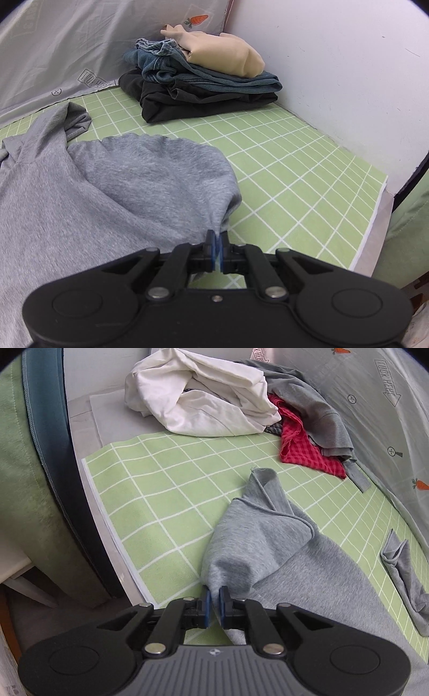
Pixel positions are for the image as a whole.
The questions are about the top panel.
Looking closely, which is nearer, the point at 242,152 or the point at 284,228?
the point at 284,228

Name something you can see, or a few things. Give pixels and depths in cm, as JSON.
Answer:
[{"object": "green mat", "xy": [295, 171], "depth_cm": 30.3}]

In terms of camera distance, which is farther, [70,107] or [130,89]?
[130,89]

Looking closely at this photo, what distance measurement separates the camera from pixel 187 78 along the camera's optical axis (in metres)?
0.32

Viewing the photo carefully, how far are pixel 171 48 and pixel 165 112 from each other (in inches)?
4.52

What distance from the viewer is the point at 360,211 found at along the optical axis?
10.56 inches

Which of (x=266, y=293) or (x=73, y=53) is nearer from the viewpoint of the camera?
(x=266, y=293)

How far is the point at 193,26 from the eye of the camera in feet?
1.41

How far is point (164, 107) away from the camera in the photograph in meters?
0.32

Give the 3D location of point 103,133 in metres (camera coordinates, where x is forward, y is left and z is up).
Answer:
(0.291, 0.196, 0.090)

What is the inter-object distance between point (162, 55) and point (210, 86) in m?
0.11

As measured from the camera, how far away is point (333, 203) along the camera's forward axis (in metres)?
0.27

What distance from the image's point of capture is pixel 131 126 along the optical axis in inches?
12.34

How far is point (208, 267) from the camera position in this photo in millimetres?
92

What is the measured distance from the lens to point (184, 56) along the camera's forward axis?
287 millimetres

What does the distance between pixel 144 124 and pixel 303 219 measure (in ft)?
0.97

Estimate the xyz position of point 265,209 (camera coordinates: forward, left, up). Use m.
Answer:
(0.238, -0.056, -0.028)

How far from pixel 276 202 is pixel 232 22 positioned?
0.58m
